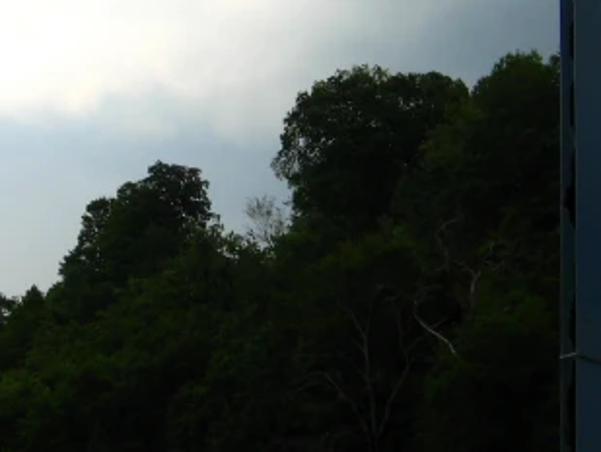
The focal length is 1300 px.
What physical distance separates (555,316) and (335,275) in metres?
10.0

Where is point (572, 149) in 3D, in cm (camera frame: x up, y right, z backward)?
(37, 131, -634)

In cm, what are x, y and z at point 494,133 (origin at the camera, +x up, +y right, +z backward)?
(342, 714, -4811)

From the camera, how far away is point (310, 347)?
4653cm

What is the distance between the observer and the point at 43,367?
69.1 m

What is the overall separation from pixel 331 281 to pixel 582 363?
39392mm

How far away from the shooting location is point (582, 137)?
20.7 feet

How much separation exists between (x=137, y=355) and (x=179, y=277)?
8415 mm

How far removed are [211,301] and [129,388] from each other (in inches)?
293

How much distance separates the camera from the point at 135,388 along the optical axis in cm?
5755

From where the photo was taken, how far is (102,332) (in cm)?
6855

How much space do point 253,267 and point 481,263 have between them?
1408cm

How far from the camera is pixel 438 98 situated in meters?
76.7

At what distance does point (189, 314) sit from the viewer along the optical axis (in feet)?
196

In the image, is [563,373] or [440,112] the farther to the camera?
[440,112]

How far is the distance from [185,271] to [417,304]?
23790 millimetres

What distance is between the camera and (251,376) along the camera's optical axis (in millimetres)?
49171

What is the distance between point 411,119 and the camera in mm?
76362

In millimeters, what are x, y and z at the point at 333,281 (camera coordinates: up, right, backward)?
(-1913, 1135, -45510)
